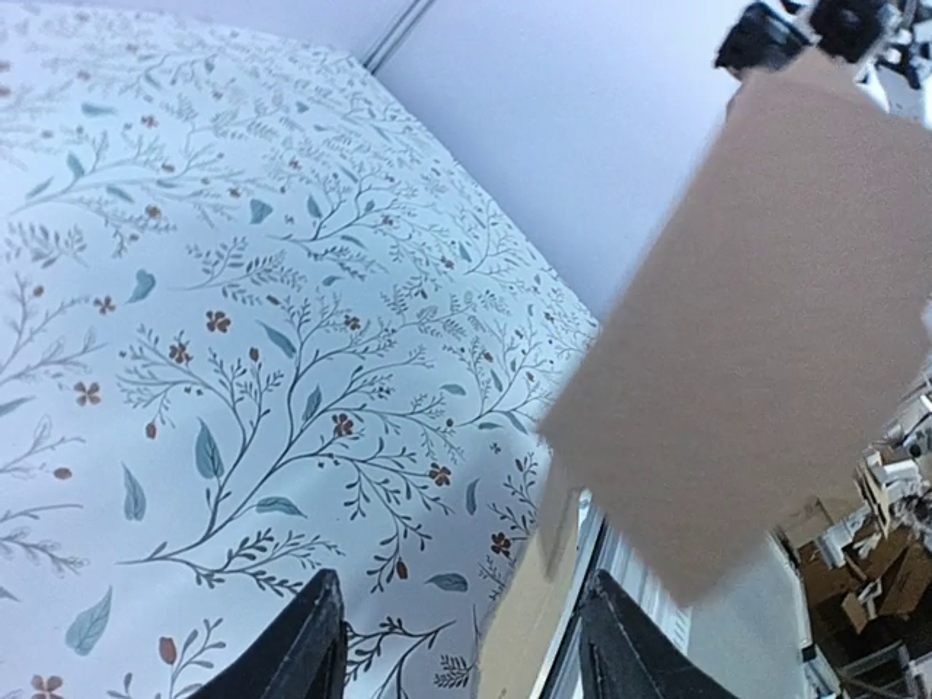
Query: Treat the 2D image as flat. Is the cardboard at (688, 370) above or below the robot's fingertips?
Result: above
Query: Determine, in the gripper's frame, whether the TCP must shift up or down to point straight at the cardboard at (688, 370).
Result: up
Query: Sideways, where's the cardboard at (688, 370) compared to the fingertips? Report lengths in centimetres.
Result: right 6.1
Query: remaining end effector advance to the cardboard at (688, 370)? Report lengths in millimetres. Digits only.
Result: 48
